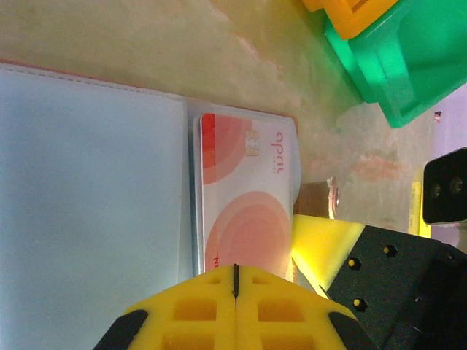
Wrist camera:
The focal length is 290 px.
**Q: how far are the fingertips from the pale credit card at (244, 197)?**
3.6 cm

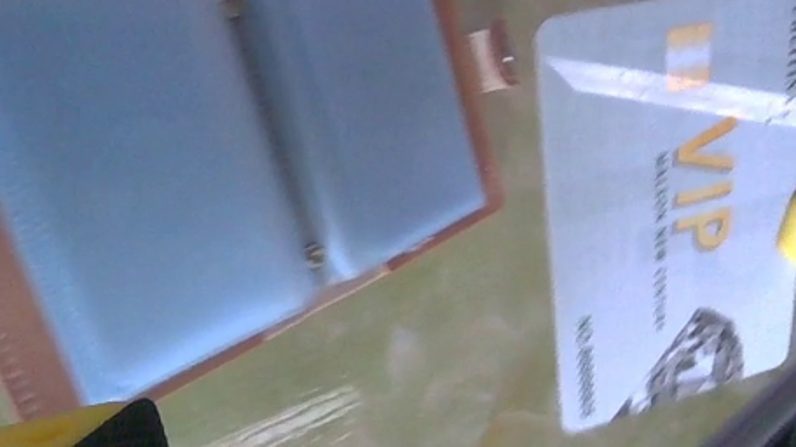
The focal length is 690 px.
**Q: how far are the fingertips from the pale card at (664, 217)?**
5.1 cm

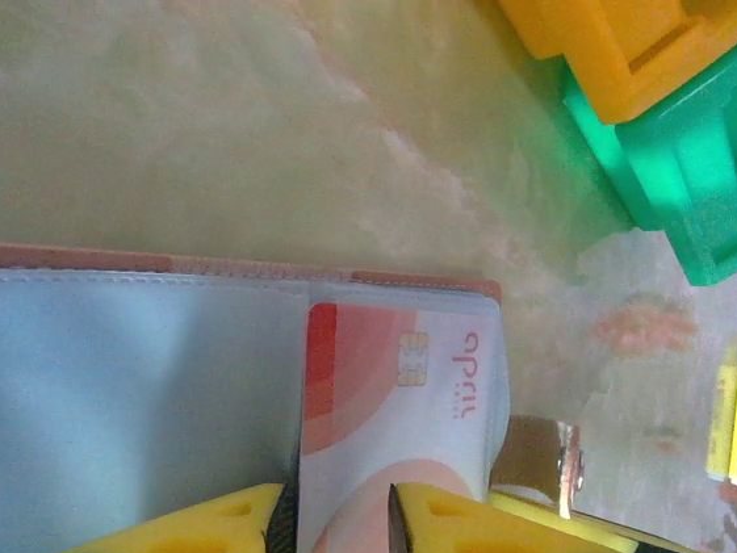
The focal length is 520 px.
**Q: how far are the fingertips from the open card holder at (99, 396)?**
4.5 cm

